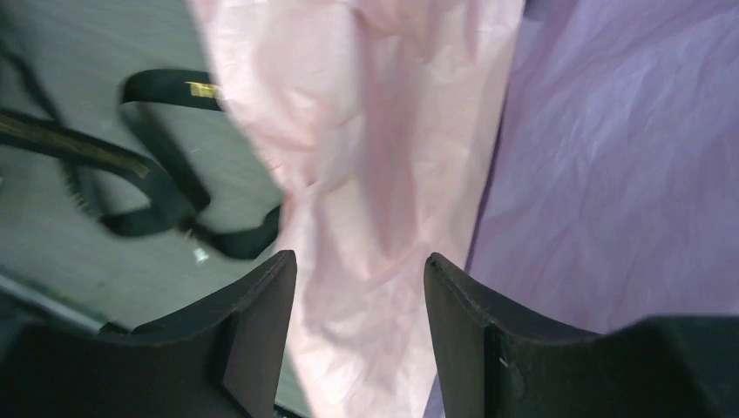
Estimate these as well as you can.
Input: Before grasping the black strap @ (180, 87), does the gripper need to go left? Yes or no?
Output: Yes
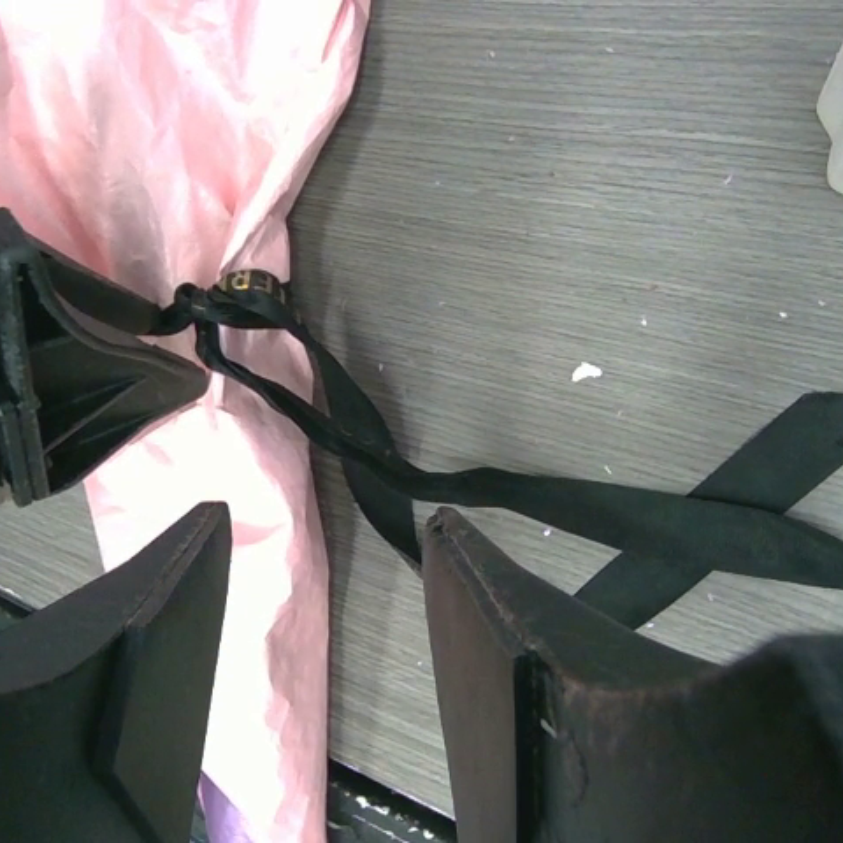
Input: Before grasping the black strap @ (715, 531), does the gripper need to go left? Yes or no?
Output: No
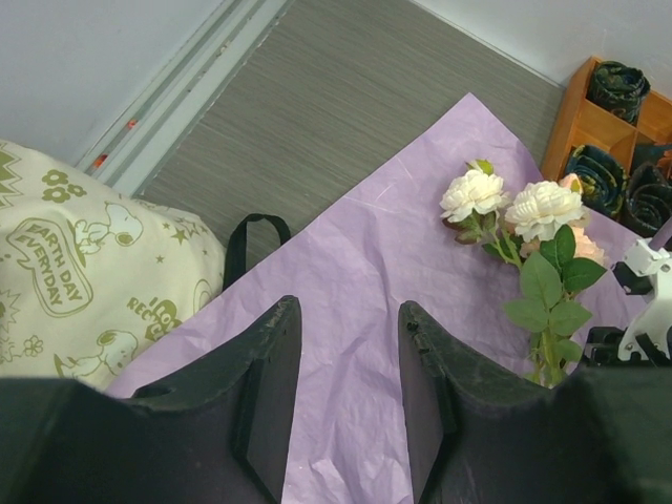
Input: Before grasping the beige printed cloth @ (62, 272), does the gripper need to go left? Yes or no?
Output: Yes
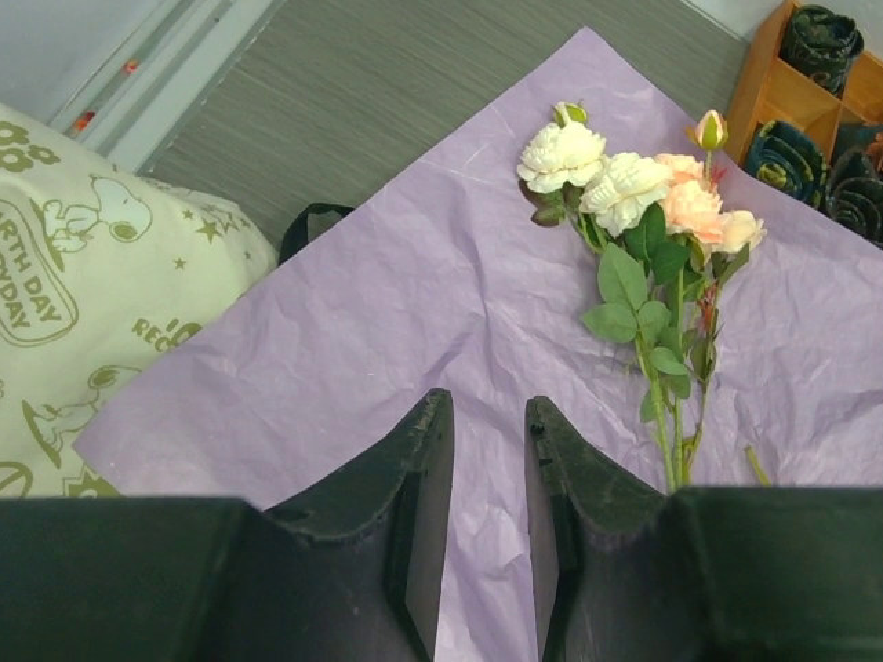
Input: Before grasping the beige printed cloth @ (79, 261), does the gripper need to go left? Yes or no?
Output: Yes
